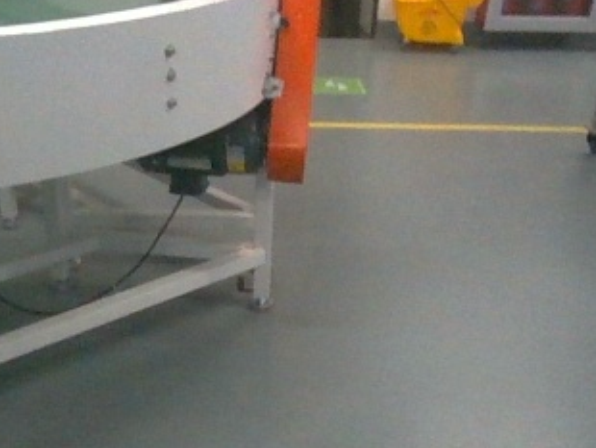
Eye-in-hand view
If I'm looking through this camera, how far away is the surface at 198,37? Close to 1.38 m.
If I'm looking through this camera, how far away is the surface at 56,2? Close to 1.56 m.
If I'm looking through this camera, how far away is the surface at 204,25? Close to 1.38 m.
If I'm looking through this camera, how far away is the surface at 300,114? Close to 1.70 m.
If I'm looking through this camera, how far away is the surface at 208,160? Close to 1.73 m.
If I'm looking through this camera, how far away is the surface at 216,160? Close to 1.73 m.
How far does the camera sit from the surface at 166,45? I'd estimate 1.31 m.
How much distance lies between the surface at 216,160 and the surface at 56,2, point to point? Close to 0.46 m.
